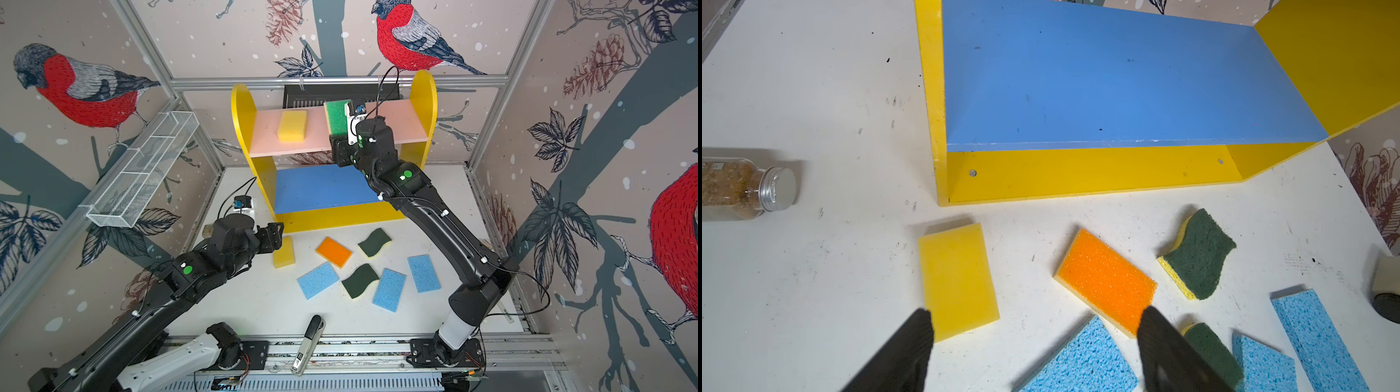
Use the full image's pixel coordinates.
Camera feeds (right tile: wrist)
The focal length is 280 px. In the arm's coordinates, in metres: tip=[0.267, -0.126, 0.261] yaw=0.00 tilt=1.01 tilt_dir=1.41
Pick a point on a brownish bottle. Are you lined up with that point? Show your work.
Brownish bottle: at (706, 190)
Spot straight below the gripper: (974, 331)
Offset right in the image ≈ -0.258 m
Offset up in the image ≈ 0.108 m
Image right, in the arm's axes = (cos(yaw), sin(yaw)) = (cos(0.00), sin(0.00)) = (1.000, 0.000)
Image up, in the arm's axes = (-sin(yaw), cos(yaw)) = (0.000, 1.000)
Move = offset right × image right + offset up × image up = -0.258 × (1.000, 0.000) + 0.108 × (0.000, 1.000) = (-0.258, 0.108) m
Goal = tip + move = (0.267, -0.126) + (-0.258, 0.108) = (0.009, -0.018) m
Length of the move = √((-0.258)² + 0.108²) = 0.280 m
Lined up (within 0.02 m)? 0.280 ≥ 0.02, so no
